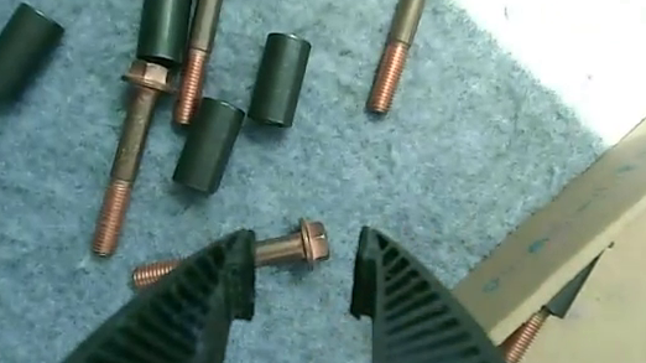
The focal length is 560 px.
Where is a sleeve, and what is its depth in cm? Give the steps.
Pixel: (211, 144)
Endpoints: (191, 189), (224, 102)
Size in the image = sqrt((224 - 191)**2 + (189 - 102)**2) = 93 px
Real size ~ 3.4 cm
Depth = focal length * real size / size in the image = 560 * 3.4 / 93 = 20.5 cm
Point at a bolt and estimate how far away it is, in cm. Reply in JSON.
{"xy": [407, 19], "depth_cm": 22.2}
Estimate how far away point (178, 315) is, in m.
0.097
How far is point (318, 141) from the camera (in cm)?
22.5
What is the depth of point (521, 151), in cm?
23.3
